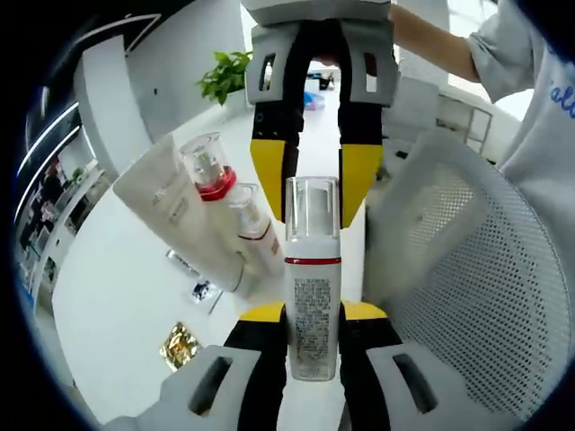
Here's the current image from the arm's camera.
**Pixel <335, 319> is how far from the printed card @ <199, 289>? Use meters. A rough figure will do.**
0.21

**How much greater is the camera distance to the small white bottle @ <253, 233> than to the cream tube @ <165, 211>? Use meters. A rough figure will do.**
0.06

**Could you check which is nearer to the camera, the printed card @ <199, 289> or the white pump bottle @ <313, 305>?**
white pump bottle

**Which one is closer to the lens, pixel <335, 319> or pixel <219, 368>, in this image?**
pixel <219, 368>

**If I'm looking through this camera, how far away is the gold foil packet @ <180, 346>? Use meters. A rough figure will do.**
0.16

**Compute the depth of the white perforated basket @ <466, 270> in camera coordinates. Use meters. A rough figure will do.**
0.11

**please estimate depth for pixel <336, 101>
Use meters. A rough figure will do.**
0.79

